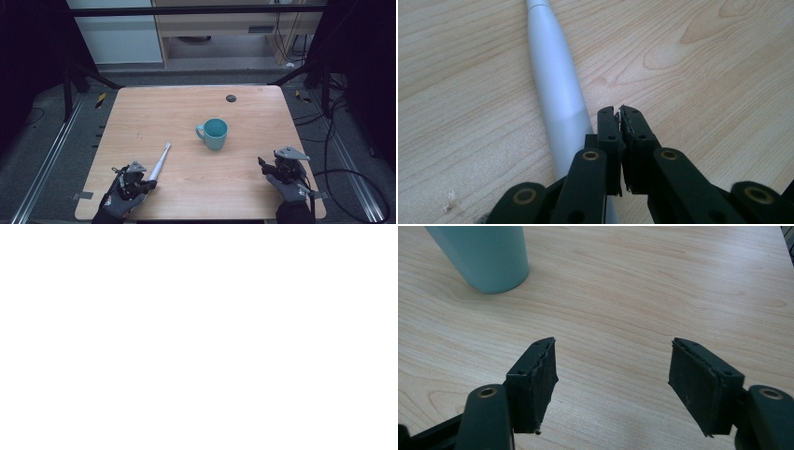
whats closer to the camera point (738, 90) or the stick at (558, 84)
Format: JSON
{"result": "stick at (558, 84)"}
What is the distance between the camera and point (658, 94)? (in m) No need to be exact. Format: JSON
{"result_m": 0.14}
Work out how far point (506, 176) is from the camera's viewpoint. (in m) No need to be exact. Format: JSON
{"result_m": 0.11}
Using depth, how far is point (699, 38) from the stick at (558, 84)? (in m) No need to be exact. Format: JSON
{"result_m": 0.13}
